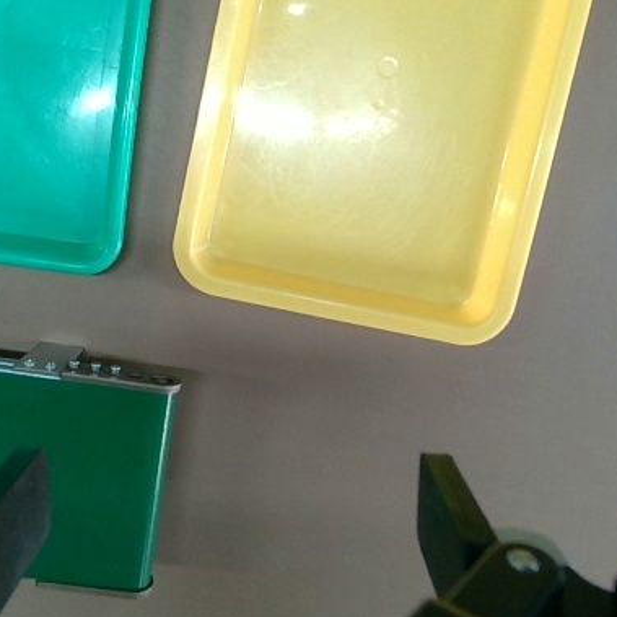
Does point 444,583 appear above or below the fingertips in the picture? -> below
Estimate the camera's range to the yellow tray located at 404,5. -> 48.1 cm
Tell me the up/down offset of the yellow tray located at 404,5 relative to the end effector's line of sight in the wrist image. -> 19.9 cm up
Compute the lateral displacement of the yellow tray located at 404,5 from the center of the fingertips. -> 10.9 cm to the right
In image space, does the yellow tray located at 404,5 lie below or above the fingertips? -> above
